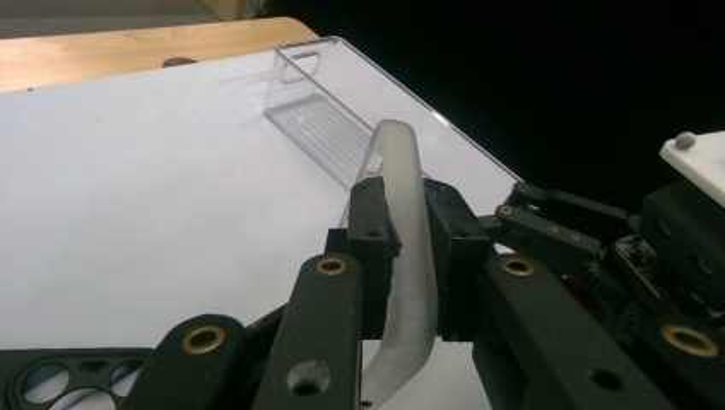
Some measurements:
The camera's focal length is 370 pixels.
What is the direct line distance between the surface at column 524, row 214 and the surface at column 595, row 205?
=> around 4 cm
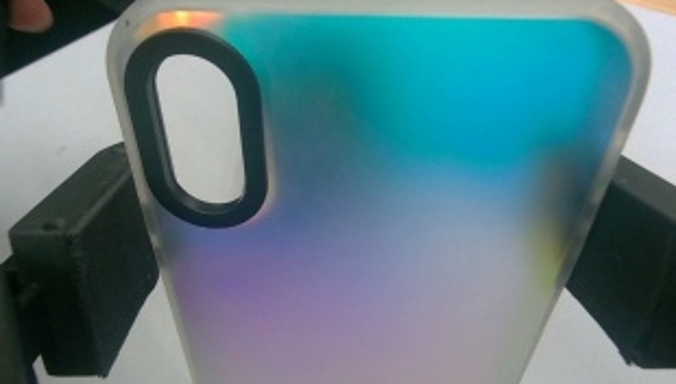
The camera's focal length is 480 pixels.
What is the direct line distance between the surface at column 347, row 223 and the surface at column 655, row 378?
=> around 18 cm
